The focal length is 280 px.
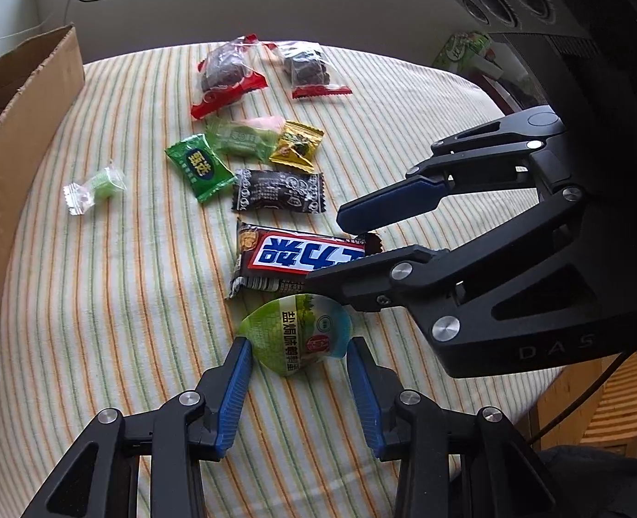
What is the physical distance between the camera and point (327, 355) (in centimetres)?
11.6

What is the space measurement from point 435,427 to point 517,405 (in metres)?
0.167

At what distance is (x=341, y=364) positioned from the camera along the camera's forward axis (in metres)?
0.130

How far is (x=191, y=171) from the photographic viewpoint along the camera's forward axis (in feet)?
0.468

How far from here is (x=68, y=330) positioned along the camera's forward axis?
9.3cm

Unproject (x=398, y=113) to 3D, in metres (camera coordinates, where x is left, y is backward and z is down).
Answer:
(-0.077, -0.236, -0.138)

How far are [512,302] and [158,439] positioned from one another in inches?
3.58

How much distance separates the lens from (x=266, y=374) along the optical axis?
11.8 centimetres

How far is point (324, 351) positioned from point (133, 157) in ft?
0.515

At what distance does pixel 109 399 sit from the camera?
0.293 feet

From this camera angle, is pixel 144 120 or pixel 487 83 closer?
pixel 144 120

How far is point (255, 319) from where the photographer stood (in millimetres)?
113

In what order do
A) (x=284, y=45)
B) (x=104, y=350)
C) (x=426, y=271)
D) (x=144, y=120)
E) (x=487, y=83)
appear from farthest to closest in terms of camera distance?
(x=487, y=83) > (x=284, y=45) > (x=144, y=120) > (x=104, y=350) > (x=426, y=271)

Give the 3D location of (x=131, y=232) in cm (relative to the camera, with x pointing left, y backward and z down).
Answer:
(9.7, -12.4, -1.5)

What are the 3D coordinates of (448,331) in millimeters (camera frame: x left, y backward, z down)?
(-29, -57, 16)

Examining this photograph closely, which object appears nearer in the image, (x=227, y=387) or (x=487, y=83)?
(x=227, y=387)

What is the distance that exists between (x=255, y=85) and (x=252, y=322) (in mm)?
144

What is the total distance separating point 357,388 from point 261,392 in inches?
1.81

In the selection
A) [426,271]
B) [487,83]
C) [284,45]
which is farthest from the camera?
[487,83]

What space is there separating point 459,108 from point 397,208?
0.281 m

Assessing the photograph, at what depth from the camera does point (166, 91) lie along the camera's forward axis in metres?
0.168

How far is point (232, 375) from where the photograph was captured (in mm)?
87

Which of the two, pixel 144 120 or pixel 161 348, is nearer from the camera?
pixel 161 348
